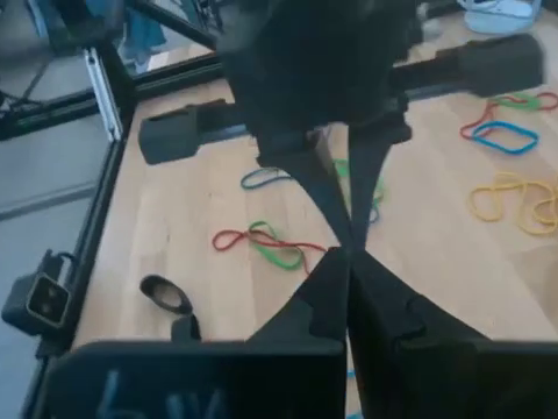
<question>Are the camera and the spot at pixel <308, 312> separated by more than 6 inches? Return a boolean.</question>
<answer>false</answer>
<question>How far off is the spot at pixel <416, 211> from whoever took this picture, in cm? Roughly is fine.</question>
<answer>38 centimeters</answer>
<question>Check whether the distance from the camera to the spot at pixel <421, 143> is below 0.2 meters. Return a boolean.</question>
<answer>false</answer>
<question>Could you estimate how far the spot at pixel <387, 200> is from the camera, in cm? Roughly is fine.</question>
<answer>40 centimeters</answer>
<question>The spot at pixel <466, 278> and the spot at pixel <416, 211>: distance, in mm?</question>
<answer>88 millimeters</answer>
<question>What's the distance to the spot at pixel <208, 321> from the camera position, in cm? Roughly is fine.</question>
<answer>36 centimeters</answer>
